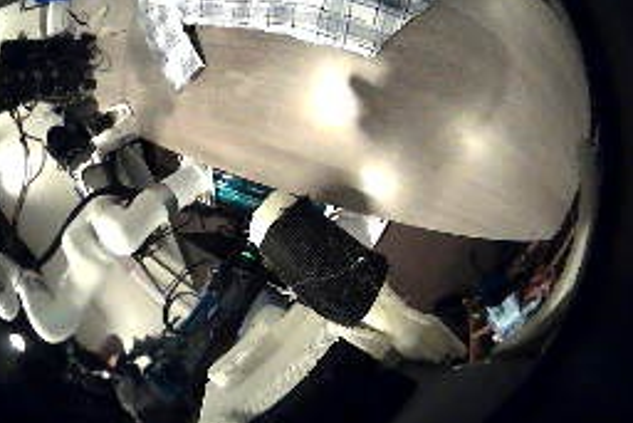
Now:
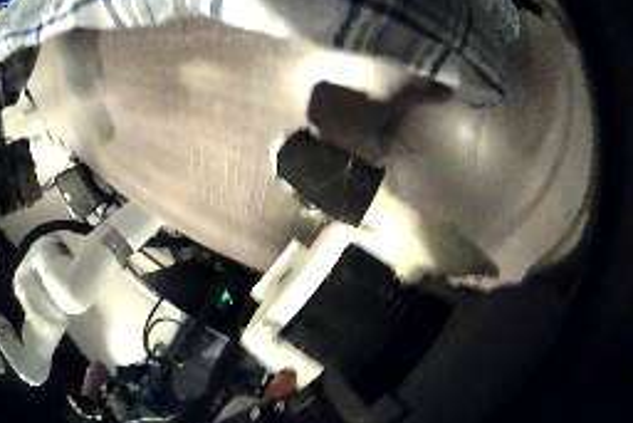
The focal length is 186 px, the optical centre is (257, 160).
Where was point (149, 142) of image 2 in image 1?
[227, 104]
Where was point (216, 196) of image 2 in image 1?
[266, 131]
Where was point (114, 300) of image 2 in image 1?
[122, 301]
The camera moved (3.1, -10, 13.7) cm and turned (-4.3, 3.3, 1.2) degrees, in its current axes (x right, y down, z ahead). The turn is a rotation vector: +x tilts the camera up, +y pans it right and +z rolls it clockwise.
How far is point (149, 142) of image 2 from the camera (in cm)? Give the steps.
Match in image 1: (227, 104)
Lens distortion: too large to triangulate
Estimated depth: about 16.1 cm
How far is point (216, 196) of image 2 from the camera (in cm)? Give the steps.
Match in image 1: (266, 131)
Lens distortion: small
With the camera's turn undone = (266, 131) rotated by (4.3, -3.3, -1.2) degrees = (255, 116)
Disparity in y = 116 - 196 = -80 px
Pixels from centre = 116 - 160 = -44 px
Depth = (focal length * move down - pixels from centre * move ahead) / disparity = (186 * (-10) - (-44) * 13.7) / (-80) = (-1860 - (-602.8)) / (-80) = -1257.2 / (-80) = 15.7 cm
